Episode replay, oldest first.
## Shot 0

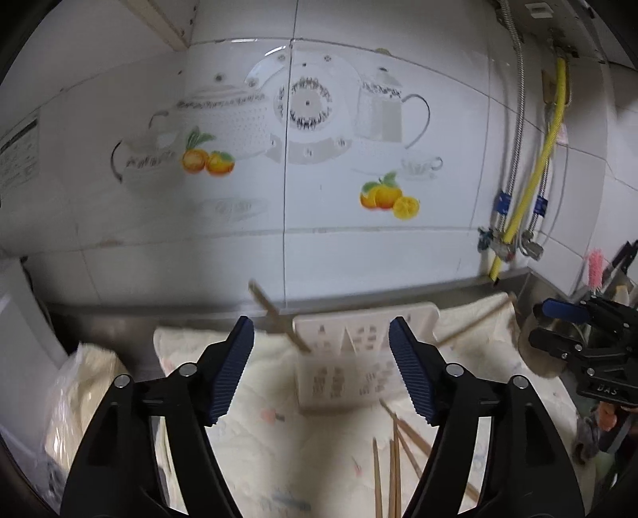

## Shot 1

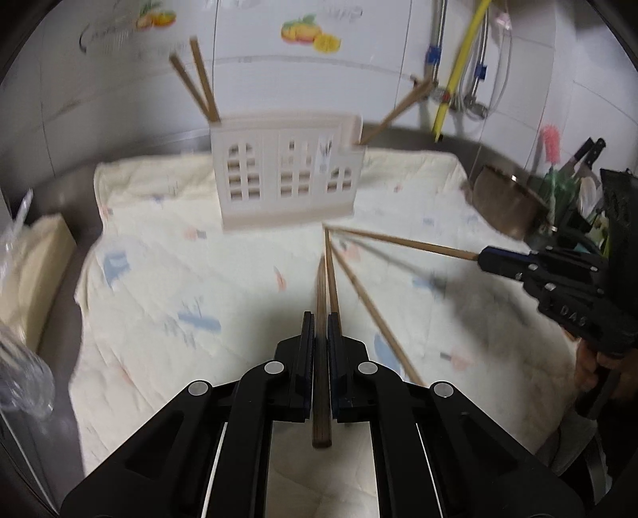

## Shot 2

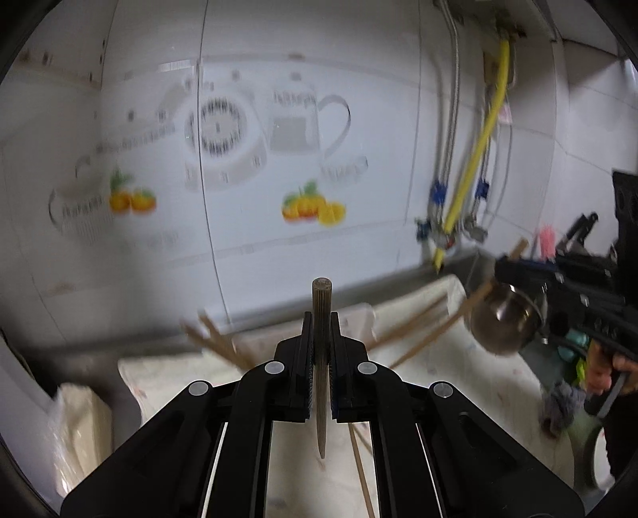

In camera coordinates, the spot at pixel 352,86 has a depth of twenty-seven centimetres.
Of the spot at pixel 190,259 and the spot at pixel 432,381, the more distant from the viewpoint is the spot at pixel 432,381.
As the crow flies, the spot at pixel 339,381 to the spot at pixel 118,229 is thirty-one centimetres.
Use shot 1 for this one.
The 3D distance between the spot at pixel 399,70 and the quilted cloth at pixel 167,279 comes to fifty-one centimetres.
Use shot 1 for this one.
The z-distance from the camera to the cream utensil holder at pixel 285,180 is twenty-eight centimetres.
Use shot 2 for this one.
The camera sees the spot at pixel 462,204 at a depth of forty-five centimetres.
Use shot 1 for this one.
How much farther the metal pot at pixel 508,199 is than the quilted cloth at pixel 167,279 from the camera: ten centimetres.
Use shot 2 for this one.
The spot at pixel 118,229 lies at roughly twenty-three centimetres from the camera.
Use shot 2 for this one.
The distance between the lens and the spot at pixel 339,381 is seven centimetres.
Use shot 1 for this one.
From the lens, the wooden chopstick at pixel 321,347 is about twelve centimetres away.
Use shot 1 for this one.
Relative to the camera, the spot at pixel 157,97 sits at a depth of twenty-four centimetres.
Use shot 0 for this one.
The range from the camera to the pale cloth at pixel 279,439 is twenty-six centimetres.
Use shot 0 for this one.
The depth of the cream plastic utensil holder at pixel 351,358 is twenty-four centimetres.
